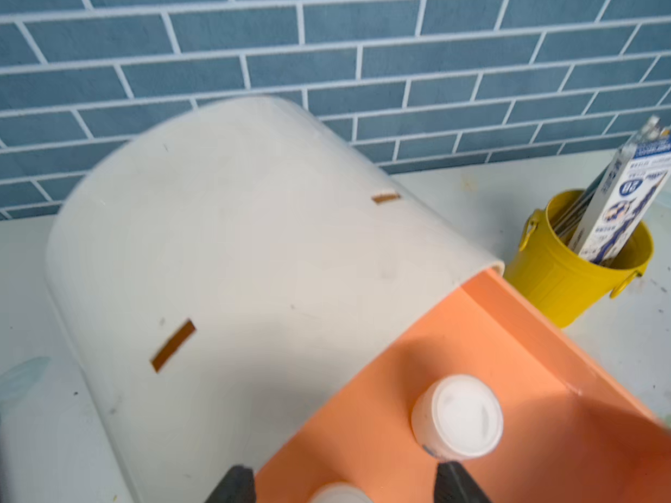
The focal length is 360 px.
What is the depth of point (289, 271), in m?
0.149
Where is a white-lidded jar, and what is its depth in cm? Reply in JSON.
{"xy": [456, 416], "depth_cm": 16.1}
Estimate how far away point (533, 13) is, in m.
0.403
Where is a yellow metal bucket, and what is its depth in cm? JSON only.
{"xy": [557, 280], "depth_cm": 35.6}
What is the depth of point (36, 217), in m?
0.500
